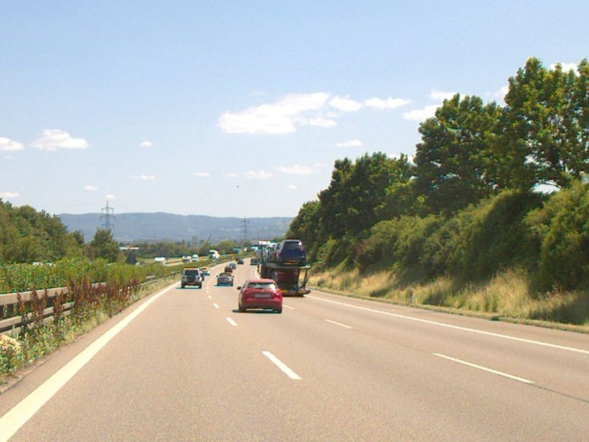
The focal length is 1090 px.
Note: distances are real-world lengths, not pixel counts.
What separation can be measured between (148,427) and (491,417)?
13.4 ft

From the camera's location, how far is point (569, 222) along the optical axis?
53447 mm

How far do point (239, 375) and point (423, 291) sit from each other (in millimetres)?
51756

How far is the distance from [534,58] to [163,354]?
4947 centimetres

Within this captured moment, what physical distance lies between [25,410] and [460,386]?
6.95 m

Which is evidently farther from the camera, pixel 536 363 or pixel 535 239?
pixel 535 239

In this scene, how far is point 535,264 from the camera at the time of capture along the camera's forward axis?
2383 inches

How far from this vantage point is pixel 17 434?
34.1ft

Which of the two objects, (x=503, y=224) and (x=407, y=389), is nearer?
(x=407, y=389)

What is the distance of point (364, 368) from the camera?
19.2 meters

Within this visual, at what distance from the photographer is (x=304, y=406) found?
1341 cm

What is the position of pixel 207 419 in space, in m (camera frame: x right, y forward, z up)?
(-0.96, 11.89, -2.09)

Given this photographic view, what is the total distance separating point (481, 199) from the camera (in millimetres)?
81040

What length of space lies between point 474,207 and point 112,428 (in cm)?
7028

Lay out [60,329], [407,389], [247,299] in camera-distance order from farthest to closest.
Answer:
[247,299] > [60,329] > [407,389]

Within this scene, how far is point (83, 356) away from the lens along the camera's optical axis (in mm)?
20413

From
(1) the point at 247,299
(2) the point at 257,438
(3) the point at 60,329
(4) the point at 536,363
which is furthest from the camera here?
(1) the point at 247,299

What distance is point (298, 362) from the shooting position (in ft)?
65.1

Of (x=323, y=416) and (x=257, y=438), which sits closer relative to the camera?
(x=257, y=438)

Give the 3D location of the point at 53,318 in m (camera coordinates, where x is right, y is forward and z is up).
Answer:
(-5.53, 24.55, -2.13)

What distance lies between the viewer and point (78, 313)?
27985 millimetres

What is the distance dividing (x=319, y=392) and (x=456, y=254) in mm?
60792

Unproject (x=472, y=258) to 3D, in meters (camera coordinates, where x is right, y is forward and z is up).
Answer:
(11.11, 69.51, -2.25)
